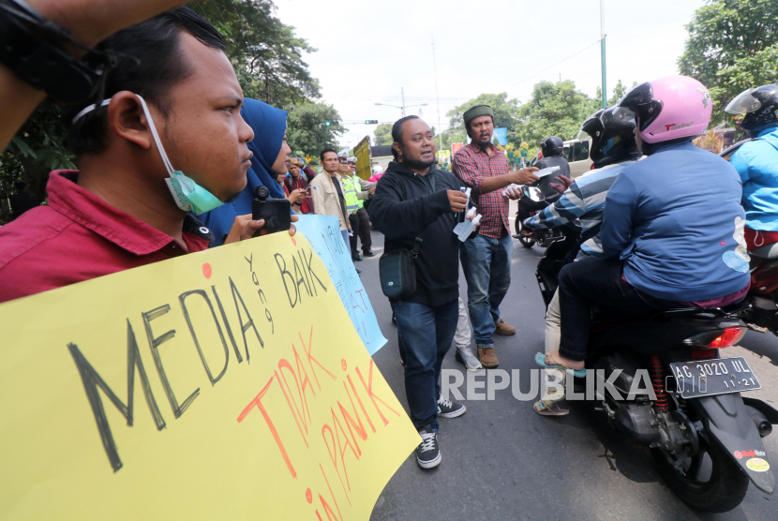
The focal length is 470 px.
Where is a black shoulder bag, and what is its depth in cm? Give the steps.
Location: (399, 272)
Endpoints: (390, 298), (416, 237)
Size in the image = √((416 - 390)² + (298 - 237)²) = 66 px
Actual size ≈ 25.5 cm
Depth = focal length × actual size / size in the image = 470 × 25.5 / 66 = 181.6 cm
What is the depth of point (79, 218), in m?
0.77
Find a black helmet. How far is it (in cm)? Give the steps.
Location: (610, 136)
Endpoints: (610, 107), (611, 162)
Size in the image = √((611 - 610)² + (162 - 107)²) = 55 px
Actual size ≈ 21.6 cm
Depth = focal length × actual size / size in the image = 470 × 21.6 / 55 = 184.6 cm
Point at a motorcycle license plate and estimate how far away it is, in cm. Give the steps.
Location: (713, 377)
Endpoints: (675, 378), (755, 376)
Size in the image = √((755 - 675)² + (378 - 376)²) = 80 px
Actual size ≈ 24.8 cm
Depth = focal length × actual size / size in the image = 470 × 24.8 / 80 = 145.7 cm
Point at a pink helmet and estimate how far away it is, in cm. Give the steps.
Location: (669, 108)
Endpoints: (619, 105), (712, 107)
Size in the image = √((712 - 619)² + (107 - 105)²) = 93 px
Actual size ≈ 30.3 cm
Depth = focal length × actual size / size in the image = 470 × 30.3 / 93 = 153.1 cm
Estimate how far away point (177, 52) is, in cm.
85.9
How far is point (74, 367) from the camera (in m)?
0.63
